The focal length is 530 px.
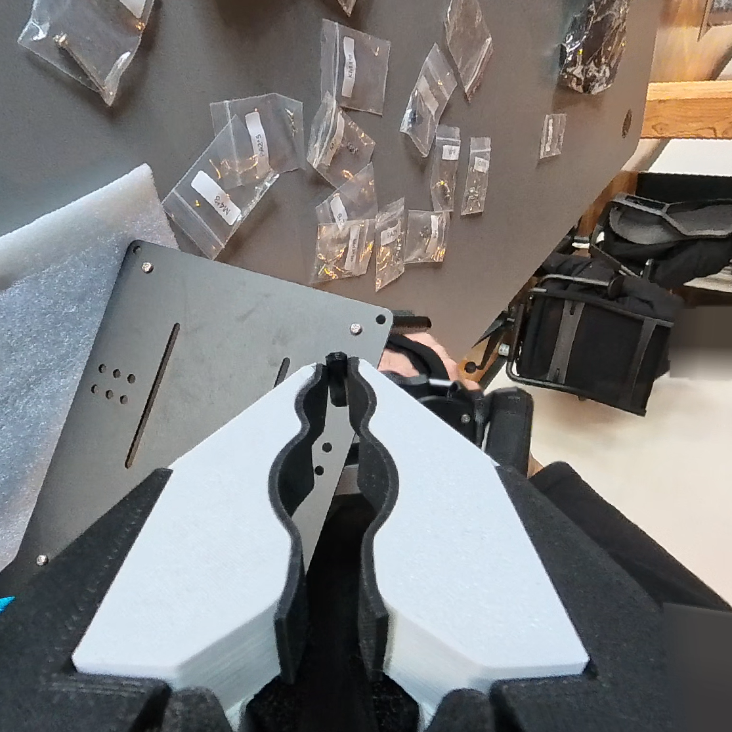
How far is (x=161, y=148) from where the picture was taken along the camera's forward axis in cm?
25.4

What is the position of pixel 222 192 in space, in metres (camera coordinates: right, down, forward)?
(-0.076, -0.088, 0.279)

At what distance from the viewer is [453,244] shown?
0.500 m

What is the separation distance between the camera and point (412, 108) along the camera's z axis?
0.395m

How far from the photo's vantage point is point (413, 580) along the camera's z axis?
7.2 centimetres

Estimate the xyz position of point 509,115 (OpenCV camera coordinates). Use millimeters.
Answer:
(129, -226, 517)

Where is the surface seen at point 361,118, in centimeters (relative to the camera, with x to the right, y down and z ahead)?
(-0.5, -15.7, 36.0)

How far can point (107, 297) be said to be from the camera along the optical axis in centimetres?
24.5

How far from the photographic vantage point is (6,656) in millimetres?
60

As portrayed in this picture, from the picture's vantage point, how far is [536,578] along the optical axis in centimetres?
7.3

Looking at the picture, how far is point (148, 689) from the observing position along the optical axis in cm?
5.8

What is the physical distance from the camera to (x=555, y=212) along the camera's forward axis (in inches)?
26.56
